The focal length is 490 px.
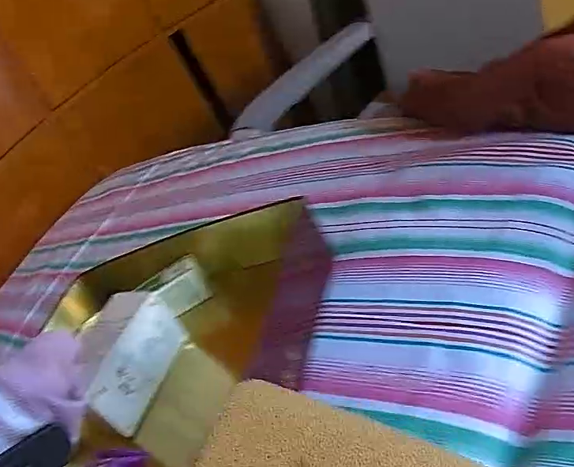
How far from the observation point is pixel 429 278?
29.3cm

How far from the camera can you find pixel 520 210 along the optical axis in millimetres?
306

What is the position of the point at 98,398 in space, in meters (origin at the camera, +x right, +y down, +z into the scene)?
(-0.127, 0.102, 0.291)

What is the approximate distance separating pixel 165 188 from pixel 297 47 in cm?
99.3

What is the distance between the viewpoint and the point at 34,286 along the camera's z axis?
26.16 inches

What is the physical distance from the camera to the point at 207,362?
33.6 centimetres

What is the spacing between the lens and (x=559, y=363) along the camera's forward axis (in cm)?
21.4

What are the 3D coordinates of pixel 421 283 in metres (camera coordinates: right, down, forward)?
(0.083, 0.030, 0.293)

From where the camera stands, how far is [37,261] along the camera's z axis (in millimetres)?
752

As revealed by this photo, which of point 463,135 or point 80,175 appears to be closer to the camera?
point 463,135

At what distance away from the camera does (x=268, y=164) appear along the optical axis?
54.6 cm

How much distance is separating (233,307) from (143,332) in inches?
2.92

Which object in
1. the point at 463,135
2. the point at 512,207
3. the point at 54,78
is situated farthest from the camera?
the point at 54,78

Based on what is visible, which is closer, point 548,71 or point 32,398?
point 32,398

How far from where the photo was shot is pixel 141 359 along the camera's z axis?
327 millimetres

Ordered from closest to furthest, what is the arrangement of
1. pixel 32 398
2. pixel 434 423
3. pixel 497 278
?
pixel 32 398 → pixel 434 423 → pixel 497 278

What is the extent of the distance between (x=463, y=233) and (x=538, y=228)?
51mm

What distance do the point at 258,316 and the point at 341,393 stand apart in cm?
10.9

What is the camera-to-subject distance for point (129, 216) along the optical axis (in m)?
0.651

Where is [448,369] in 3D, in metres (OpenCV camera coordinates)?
(0.084, 0.069, 0.236)

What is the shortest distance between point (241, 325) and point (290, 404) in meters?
0.236

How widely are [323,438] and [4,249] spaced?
3.213 ft

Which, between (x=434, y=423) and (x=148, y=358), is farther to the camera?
(x=148, y=358)
